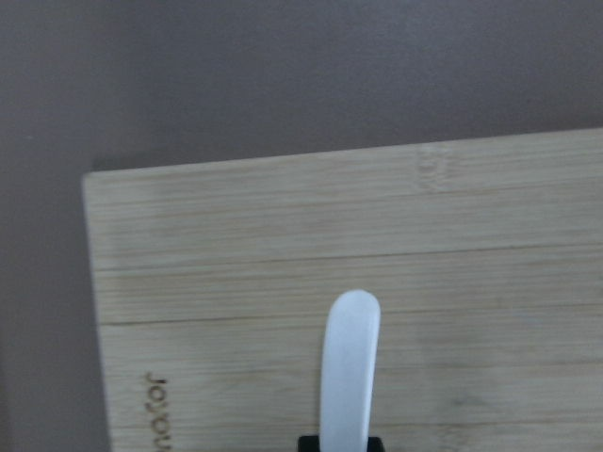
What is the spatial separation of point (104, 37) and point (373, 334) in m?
0.170

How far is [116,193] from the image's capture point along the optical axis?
0.187m

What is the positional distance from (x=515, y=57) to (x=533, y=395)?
13.5 cm

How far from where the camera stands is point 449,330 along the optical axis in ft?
0.569

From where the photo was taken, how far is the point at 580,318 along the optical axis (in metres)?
0.168

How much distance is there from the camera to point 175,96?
19.1 centimetres

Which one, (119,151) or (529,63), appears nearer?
(529,63)

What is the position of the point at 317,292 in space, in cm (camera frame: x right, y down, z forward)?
(0.6, 2.8, 17.9)

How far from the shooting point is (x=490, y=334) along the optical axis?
6.77 inches

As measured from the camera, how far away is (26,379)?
8.01 inches

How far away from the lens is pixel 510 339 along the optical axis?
171mm

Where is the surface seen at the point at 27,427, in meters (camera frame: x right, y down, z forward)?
(-0.130, 0.096, 0.205)

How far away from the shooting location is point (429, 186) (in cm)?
17.2

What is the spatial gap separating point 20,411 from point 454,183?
0.222 meters

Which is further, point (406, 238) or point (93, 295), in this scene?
point (93, 295)

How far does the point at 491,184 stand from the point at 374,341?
0.250 feet

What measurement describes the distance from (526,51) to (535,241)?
7.6cm

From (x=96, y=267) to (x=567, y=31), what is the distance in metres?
0.217

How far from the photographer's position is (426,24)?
178 millimetres

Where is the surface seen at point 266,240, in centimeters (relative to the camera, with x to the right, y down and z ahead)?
(-1.5, 0.7, 18.0)

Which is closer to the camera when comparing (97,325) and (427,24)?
(427,24)
